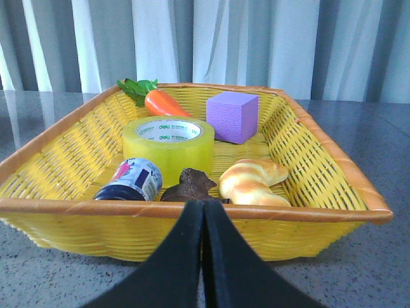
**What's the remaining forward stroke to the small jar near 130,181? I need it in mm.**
roughly 144 millimeters

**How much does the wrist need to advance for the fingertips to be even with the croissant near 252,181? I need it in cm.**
roughly 17.2 centimeters

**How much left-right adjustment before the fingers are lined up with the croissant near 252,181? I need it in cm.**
right: 4.3 centimeters

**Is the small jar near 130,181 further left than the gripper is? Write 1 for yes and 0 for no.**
1

